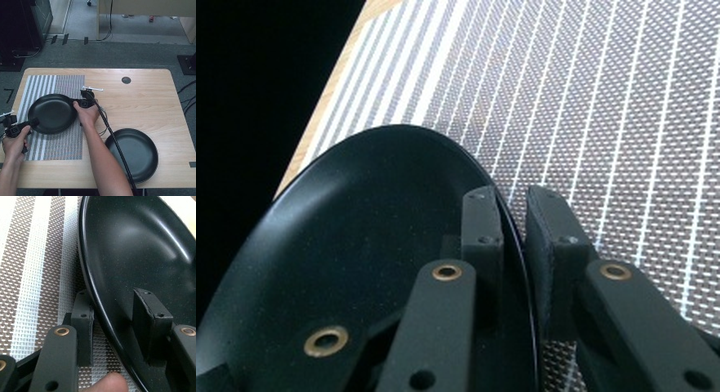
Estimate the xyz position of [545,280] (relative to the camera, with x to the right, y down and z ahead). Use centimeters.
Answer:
(2.0, 1.9, 8.0)

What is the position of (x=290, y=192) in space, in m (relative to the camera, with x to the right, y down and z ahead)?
(-0.099, -0.002, 0.218)

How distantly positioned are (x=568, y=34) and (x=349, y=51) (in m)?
0.245

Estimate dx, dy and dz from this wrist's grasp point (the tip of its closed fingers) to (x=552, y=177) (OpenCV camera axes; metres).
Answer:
(0.017, -0.013, 0.015)

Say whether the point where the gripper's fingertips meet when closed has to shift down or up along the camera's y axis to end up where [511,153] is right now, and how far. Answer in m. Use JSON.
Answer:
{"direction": "up", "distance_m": 0.024}

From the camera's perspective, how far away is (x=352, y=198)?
0.200m

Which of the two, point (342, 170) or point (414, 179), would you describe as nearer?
point (414, 179)

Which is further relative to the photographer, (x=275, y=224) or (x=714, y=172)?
(x=275, y=224)

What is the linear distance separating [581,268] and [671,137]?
5.7cm

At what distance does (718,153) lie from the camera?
0.092m

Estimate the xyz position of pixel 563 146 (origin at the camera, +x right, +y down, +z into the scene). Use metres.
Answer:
(0.039, -0.018, 0.128)

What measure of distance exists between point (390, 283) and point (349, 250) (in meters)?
0.039

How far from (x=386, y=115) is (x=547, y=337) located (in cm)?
18.5

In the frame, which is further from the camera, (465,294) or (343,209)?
(343,209)

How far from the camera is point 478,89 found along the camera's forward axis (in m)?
0.176

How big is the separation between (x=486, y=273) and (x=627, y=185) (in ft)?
0.191

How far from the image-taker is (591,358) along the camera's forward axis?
6.7cm

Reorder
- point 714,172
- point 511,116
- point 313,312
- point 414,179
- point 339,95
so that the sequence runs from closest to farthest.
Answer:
point 714,172
point 511,116
point 414,179
point 313,312
point 339,95

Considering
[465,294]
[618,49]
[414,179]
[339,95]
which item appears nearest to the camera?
[465,294]

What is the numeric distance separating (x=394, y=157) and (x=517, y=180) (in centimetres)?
7.0

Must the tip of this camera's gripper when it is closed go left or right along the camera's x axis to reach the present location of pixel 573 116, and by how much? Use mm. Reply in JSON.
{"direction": "right", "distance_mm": 27}

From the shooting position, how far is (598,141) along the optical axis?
0.119 metres

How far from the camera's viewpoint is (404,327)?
2.18 inches

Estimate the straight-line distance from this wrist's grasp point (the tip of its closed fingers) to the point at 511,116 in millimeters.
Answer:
58

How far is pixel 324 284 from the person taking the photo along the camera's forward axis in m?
0.198

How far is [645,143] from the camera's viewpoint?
107 mm

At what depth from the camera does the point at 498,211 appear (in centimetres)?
9.0
